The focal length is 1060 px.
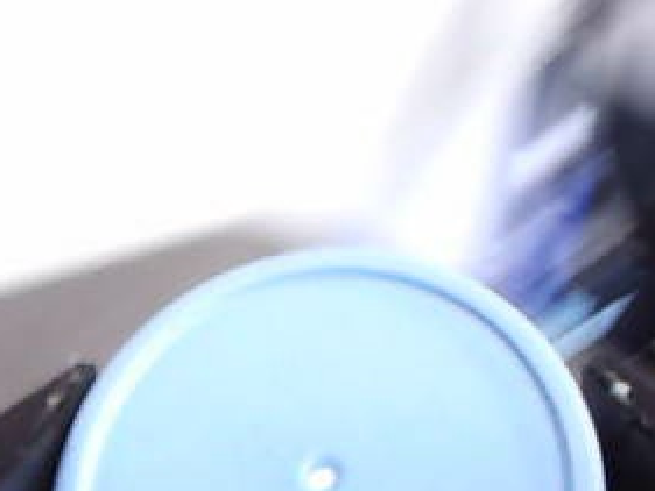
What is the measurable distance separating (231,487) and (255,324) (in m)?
0.018

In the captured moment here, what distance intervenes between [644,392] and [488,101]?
4.671 ft

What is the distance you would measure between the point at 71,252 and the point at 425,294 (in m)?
0.935

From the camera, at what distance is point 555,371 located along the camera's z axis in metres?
0.107

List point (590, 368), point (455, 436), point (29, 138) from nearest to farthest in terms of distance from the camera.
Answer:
point (455, 436), point (590, 368), point (29, 138)

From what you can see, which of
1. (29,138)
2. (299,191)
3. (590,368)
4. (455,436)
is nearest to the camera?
(455,436)

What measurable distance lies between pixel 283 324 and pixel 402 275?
0.045 feet

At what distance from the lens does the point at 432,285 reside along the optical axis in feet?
0.372

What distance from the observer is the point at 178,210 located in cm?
110.2

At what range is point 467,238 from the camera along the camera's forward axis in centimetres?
165.4

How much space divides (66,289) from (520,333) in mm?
907

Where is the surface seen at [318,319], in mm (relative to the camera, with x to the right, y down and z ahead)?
(-1, 8, 113)

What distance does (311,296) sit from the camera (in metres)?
0.114

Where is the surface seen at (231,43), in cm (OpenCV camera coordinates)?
(-9.6, -20.4, 105.1)

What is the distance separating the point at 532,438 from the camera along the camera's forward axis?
0.104 m

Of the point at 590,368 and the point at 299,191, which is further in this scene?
the point at 299,191

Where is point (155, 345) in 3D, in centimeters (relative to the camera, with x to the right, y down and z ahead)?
(-1.8, 1.1, 11.3)

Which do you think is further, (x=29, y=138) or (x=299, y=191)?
(x=299, y=191)

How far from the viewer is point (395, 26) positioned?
49.29 inches

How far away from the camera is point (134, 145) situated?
1.011 m

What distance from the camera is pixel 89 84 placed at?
93.7 cm

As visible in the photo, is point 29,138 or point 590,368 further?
point 29,138
